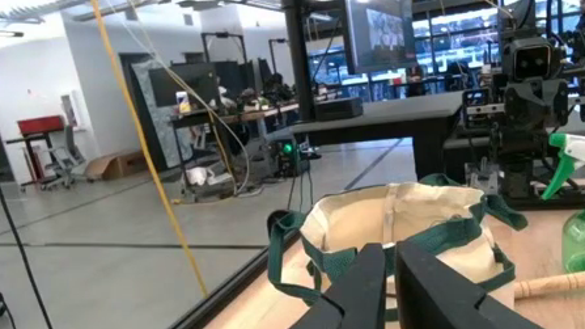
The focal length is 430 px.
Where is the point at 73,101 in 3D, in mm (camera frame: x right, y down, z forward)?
(-2988, -857, 6278)

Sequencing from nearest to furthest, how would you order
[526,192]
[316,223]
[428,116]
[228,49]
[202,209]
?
1. [316,223]
2. [526,192]
3. [428,116]
4. [202,209]
5. [228,49]

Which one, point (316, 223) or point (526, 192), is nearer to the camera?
point (316, 223)

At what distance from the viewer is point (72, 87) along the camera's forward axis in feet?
20.444

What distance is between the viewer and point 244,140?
518.4cm

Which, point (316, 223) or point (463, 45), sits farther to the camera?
point (463, 45)

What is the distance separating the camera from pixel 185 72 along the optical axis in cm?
480.1

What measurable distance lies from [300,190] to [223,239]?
1143 millimetres

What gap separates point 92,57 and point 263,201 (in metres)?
3.692

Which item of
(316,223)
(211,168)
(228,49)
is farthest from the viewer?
(228,49)

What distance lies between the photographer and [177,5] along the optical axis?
576.1cm

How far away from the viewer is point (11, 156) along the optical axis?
643.1 centimetres

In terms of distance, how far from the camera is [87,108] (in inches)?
246.20

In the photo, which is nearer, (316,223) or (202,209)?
(316,223)

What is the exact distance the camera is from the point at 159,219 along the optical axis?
423.6 cm

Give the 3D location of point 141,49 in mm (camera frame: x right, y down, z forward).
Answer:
(-1909, -1474, 5778)

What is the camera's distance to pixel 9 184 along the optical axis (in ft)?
21.907

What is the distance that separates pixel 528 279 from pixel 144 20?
6.027 meters

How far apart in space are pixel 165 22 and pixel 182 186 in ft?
7.154

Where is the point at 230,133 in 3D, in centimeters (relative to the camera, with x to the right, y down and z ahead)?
(-65.4, -33.7, 477.1)

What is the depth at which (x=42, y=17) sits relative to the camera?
19.736ft

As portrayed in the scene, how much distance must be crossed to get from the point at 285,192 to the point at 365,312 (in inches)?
173.12

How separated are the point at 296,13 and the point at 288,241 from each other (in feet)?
2.242
